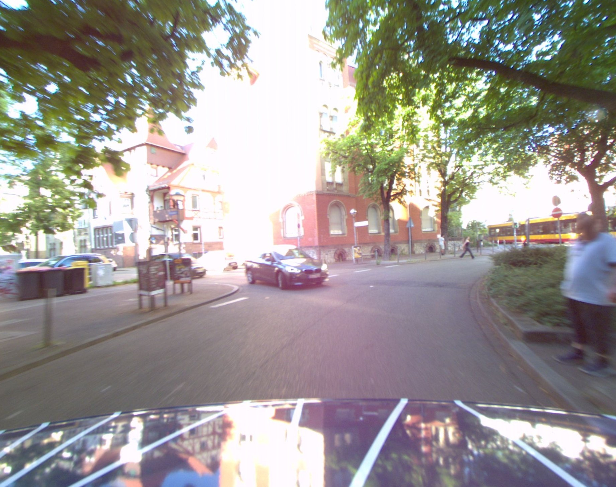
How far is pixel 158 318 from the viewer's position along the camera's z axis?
24.4 ft

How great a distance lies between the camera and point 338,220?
23.9 metres

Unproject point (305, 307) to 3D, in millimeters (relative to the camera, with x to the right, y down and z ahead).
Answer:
(-67, 1679, 8044)

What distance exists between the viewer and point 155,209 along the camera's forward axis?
3544 centimetres

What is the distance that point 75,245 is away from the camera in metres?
40.4

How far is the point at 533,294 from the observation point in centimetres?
555

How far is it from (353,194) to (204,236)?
20.6m

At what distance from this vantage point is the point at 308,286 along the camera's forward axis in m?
11.9

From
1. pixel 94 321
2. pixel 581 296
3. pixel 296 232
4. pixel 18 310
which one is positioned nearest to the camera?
pixel 581 296

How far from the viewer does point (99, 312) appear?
8.33 meters

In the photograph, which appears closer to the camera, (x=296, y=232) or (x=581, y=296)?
(x=581, y=296)

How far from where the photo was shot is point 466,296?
8.67 m

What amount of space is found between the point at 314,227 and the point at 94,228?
31601 millimetres

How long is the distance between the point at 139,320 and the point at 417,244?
2570cm

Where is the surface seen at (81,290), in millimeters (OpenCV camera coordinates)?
(-8832, 1811, 11728)

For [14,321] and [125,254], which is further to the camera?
[125,254]

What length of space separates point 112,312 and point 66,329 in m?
1.66

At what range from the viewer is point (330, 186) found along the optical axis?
23407 mm

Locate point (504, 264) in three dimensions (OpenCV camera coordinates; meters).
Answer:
(6.01, 0.64, 9.45)

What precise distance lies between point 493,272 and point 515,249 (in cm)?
175

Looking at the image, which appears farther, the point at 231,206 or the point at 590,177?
the point at 231,206

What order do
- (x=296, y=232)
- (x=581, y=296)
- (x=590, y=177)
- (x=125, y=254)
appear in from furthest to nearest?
1. (x=125, y=254)
2. (x=296, y=232)
3. (x=590, y=177)
4. (x=581, y=296)

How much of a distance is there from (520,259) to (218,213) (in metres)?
34.9
